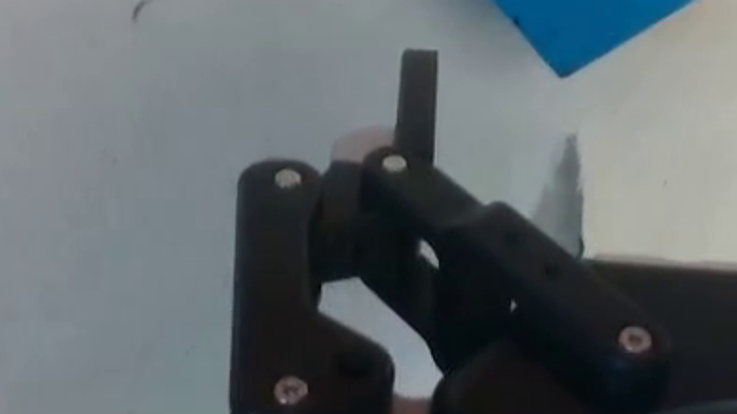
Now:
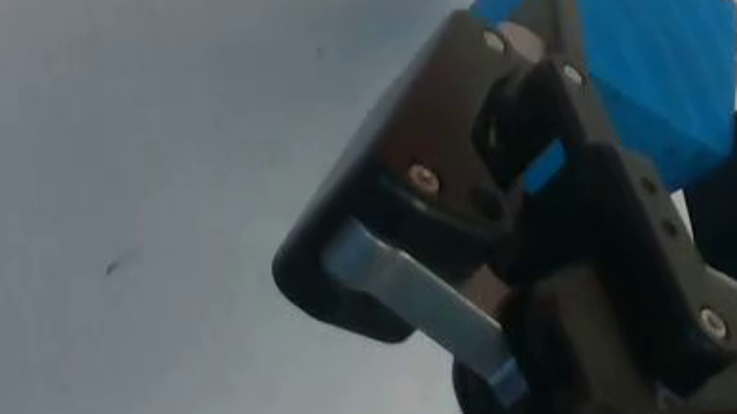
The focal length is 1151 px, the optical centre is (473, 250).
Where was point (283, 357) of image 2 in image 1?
[334, 128]
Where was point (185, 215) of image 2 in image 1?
out of view
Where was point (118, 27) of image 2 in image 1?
out of view
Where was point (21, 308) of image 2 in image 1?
[50, 60]
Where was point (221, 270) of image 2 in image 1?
[253, 15]
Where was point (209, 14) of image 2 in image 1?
out of view
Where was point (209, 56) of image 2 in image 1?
out of view
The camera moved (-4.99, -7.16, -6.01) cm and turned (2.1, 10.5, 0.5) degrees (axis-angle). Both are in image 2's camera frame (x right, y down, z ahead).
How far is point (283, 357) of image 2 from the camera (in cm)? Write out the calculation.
Same point in image 1: (334, 128)
Lens distortion: small
Without the rotation = (334, 128) rotated by (-2.1, -10.5, -0.5) degrees = (112, 169)
Parallax in y = 169 - 357 = -188 px
Pixels from centre = 169 - 250 = -81 px
Depth = (focal length * move down - pixels from centre * move ahead) / parallax = (1151 * (-7.16) - (-81) * (-6.01)) / (-188) = (-8241.16 - 486.81) / (-188) = -8727.97 / (-188) = 46.4 cm
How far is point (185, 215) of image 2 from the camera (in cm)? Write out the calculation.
Same point in image 1: out of view, so can't triangulate
Estimated depth ≈ 41.2 cm
